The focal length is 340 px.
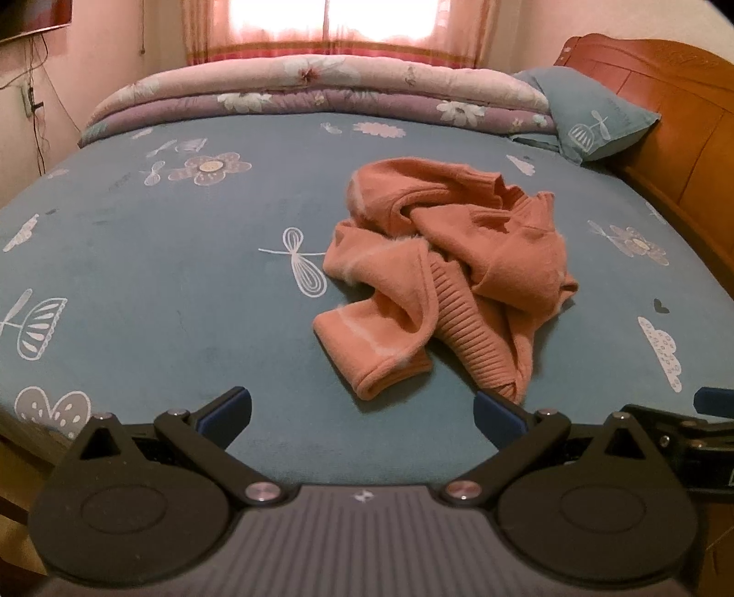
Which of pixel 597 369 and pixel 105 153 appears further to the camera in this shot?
pixel 105 153

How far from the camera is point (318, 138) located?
0.75 meters

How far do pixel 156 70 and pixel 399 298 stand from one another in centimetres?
279.7

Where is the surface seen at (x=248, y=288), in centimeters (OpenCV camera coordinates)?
(-12.6, -2.4, 36.2)

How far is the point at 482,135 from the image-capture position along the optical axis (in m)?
0.95

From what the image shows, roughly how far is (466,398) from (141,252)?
441mm

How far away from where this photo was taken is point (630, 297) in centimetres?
41.7

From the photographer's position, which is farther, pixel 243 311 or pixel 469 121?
pixel 469 121

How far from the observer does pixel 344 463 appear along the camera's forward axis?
0.789 feet

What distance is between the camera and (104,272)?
36.2cm

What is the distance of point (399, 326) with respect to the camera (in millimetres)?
311

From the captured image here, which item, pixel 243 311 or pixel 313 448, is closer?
pixel 313 448

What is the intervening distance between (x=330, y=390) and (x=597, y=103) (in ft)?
4.12

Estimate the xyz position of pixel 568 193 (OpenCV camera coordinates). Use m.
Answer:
(0.496, -0.282, 0.685)

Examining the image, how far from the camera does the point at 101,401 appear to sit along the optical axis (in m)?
0.24

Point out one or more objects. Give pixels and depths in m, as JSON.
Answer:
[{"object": "orange sweater", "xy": [446, 271], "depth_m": 0.299}, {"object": "bed", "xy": [160, 284], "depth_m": 0.353}, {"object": "folded quilt", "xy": [321, 92], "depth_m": 0.933}, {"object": "pillow", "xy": [592, 119], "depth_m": 0.816}]

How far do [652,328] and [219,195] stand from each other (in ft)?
2.36

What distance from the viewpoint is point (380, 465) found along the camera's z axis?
242mm
